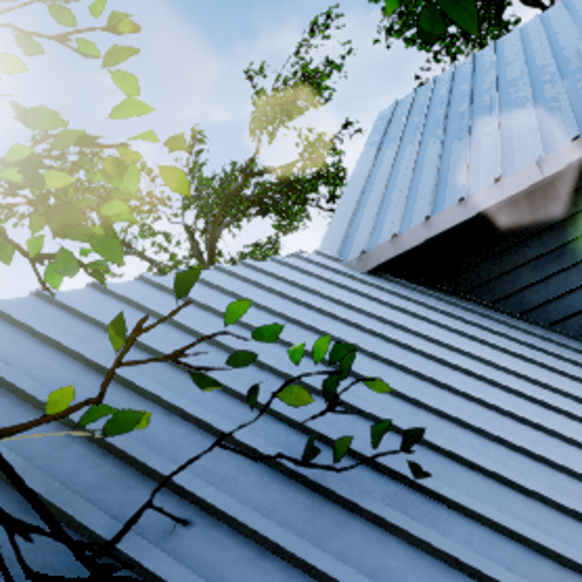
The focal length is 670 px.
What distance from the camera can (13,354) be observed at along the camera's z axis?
431cm

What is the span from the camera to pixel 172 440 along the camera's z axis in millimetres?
3795

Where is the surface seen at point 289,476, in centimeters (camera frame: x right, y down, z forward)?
(3, 88, 369)

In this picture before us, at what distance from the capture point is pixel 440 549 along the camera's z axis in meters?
3.30

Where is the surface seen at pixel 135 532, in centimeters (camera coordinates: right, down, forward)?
(-59, 92, 309)

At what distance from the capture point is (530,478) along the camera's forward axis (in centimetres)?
422

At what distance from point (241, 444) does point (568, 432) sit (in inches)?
96.9

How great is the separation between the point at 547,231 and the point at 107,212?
5.29m

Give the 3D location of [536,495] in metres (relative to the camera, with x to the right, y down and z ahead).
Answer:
(1.42, 1.12, 3.98)

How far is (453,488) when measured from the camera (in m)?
3.92

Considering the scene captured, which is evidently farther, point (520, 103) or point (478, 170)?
point (520, 103)

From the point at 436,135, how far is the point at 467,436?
6.40m

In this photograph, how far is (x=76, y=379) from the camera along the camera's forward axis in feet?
13.7

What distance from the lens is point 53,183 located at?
3.03 metres

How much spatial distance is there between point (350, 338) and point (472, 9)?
4.13 m

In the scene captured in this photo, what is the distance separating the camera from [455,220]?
748cm

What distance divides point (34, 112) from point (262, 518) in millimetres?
1983

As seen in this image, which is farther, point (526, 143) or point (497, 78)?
point (497, 78)

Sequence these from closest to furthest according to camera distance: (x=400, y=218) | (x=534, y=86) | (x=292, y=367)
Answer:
(x=292, y=367), (x=400, y=218), (x=534, y=86)

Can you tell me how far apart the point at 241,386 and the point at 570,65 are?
6.81 m

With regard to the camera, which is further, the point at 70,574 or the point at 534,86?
the point at 534,86

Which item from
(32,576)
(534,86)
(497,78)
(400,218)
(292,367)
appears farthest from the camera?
(497,78)

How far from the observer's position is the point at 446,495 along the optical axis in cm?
374
